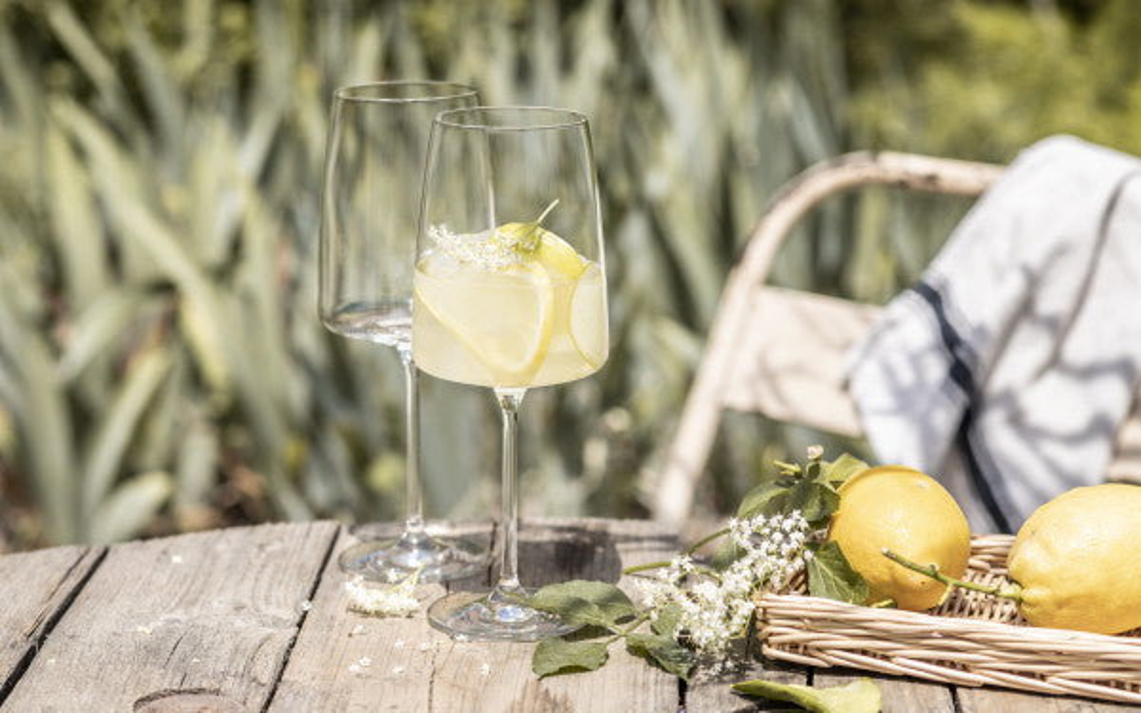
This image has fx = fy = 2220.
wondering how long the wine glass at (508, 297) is 23.2 centimetres or so.
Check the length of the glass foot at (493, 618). That's around 6.8 centimetres.
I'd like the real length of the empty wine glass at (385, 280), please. Roughly 23.5 centimetres at its longest.
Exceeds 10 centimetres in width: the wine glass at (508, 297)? No.
